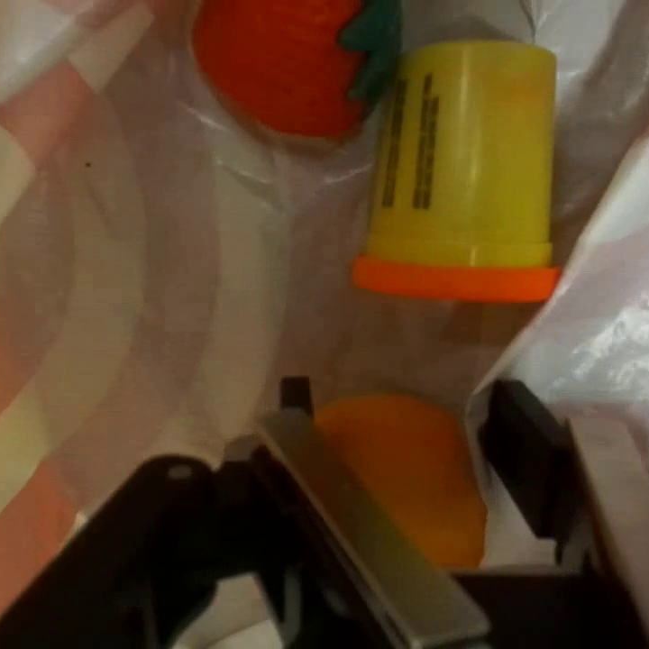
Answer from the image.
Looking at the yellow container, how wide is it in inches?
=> Somewhere near 1.5 inches.
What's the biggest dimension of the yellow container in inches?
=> 2.2 inches.
